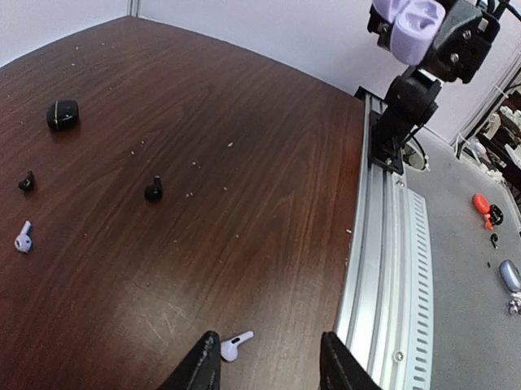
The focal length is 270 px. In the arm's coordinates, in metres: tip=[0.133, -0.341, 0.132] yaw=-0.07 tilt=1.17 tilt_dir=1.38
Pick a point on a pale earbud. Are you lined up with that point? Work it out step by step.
Pale earbud: pixel (230, 345)
Where the gripper would land if lowered straight down: (224, 374)
Error right in the picture: about 0.001 m
Error up in the picture: about 0.022 m
Picture right, in the arm's axes = (cos(yaw), sin(yaw)) = (cos(-0.07), sin(-0.07)) = (0.998, -0.070)
Picture up, in the arm's axes = (-sin(yaw), cos(yaw)) = (0.070, 0.998)
Move = error right * picture right + error up * picture up = 0.001 * (0.998, -0.070) + 0.022 * (0.070, 0.998) = (0.003, 0.022) m
New position = tip + move = (0.133, -0.341) + (0.003, 0.022) = (0.136, -0.319) m
Distance to move = sqrt(0.003^2 + 0.022^2) = 0.022 m
Lined up (within 0.02 m)? 0.022 >= 0.02, so no
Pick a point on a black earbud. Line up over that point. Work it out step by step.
Black earbud: pixel (155, 190)
Where the gripper would land if lowered straight down: (224, 374)
Error right in the picture: about -0.088 m
Error up in the picture: about 0.158 m
Picture right, in the arm's axes = (cos(yaw), sin(yaw)) = (cos(-0.07), sin(-0.07)) = (0.998, -0.070)
Picture up, in the arm's axes = (-sin(yaw), cos(yaw)) = (0.070, 0.998)
Move = error right * picture right + error up * picture up = -0.088 * (0.998, -0.070) + 0.158 * (0.070, 0.998) = (-0.077, 0.164) m
New position = tip + move = (0.133, -0.341) + (-0.077, 0.164) = (0.056, -0.177) m
Distance to move = sqrt((-0.077)^2 + 0.164^2) = 0.181 m
Already lined up (within 0.02 m)? 0.181 >= 0.02, so no
